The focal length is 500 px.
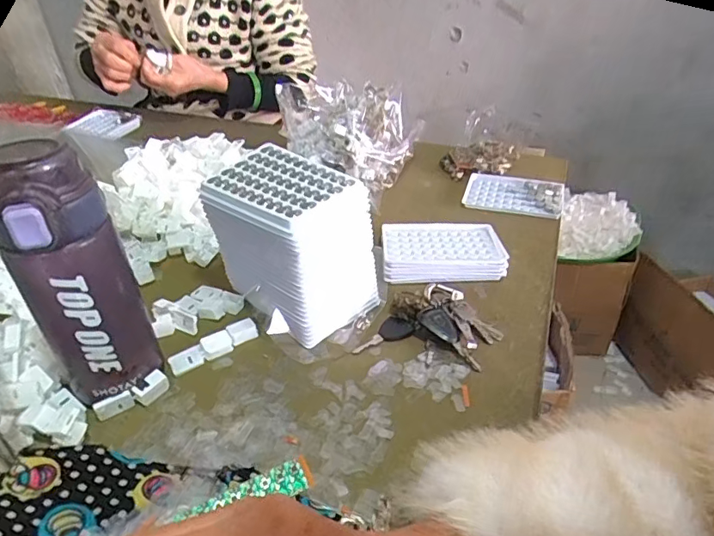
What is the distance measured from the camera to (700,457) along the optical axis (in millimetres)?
260

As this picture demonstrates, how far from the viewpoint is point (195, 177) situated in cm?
65.3

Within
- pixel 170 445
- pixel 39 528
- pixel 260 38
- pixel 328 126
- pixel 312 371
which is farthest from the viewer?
pixel 260 38

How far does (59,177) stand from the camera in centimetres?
32.2

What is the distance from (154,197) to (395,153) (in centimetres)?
32.1

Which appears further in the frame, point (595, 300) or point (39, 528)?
point (595, 300)

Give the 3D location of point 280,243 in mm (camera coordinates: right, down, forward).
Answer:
(-61, -20, 404)

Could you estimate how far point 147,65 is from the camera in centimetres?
90.4

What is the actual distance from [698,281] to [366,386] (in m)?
1.386

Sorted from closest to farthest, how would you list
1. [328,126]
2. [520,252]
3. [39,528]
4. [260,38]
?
[39,528], [520,252], [328,126], [260,38]

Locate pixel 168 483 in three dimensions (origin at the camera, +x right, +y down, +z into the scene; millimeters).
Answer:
(-127, 146, 342)

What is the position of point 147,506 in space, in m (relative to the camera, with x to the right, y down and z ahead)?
(-0.135, 0.153, 0.326)

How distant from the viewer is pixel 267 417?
392 millimetres

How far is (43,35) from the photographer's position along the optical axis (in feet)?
5.968

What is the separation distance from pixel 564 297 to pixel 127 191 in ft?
3.355

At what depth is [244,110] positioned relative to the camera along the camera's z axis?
1066 millimetres

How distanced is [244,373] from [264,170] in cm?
18.3

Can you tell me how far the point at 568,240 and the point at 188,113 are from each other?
0.937 m

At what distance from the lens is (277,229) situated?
398 mm

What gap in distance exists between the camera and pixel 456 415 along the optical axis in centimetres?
38.7

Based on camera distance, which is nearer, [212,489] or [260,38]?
[212,489]

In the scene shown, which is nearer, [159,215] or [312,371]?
[312,371]

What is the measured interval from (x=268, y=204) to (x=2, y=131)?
579 millimetres
